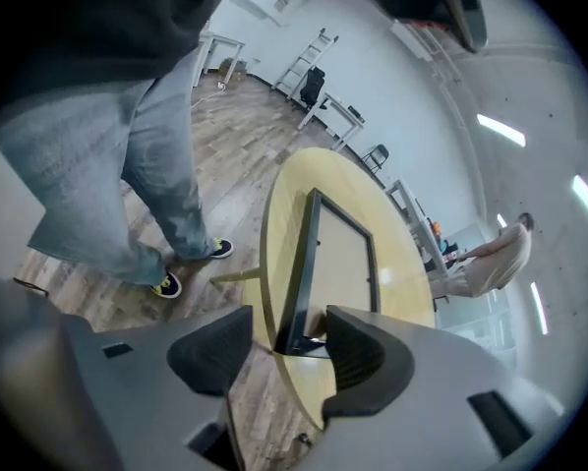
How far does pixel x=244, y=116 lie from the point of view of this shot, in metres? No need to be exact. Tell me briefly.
The range from the camera to pixel x=244, y=116 is 1.55 m.
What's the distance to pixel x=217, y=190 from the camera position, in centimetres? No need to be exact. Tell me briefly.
Pixel x=217, y=190 has a depth from the camera of 95 cm.
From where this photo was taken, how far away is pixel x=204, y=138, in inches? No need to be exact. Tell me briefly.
Seen from the camera, pixel x=204, y=138 lies at a depth of 41 in.
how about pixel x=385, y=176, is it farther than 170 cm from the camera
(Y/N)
Y
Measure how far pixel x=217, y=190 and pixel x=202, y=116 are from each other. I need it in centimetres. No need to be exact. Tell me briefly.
The segment joining pixel x=217, y=190 and pixel x=202, y=116 has a length of 103 cm.
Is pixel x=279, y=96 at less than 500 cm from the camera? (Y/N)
Y
